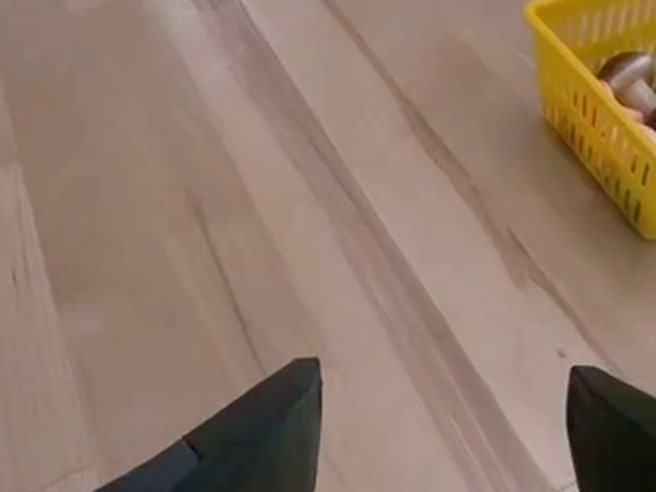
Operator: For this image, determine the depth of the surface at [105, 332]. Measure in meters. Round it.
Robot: 0.27
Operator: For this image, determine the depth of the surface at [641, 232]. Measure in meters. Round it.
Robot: 0.26
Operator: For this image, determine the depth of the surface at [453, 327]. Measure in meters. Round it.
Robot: 0.25
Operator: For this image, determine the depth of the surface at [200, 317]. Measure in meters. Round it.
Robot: 0.27
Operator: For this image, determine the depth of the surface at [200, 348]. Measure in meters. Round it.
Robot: 0.26
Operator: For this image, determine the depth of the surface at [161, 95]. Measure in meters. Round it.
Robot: 0.35
